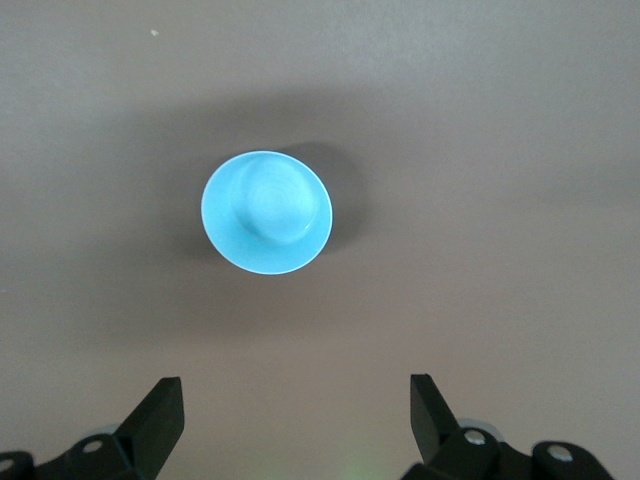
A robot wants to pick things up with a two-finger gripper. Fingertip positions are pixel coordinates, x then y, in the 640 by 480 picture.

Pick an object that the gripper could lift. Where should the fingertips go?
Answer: [[260, 229], [279, 277]]

